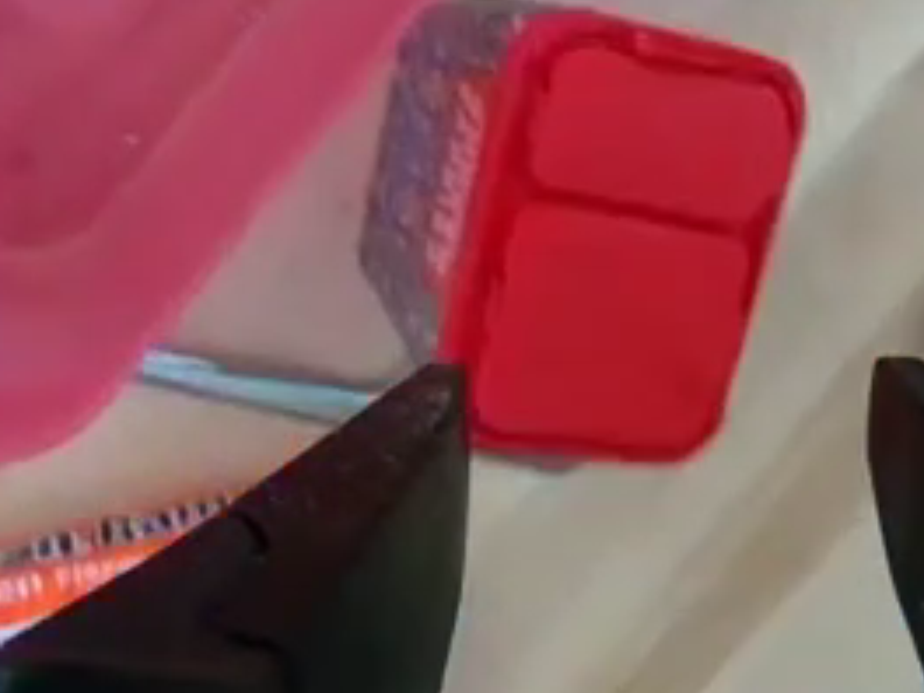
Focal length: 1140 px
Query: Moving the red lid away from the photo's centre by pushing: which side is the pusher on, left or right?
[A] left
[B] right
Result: [A] left
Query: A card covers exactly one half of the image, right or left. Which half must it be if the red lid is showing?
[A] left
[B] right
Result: [A] left
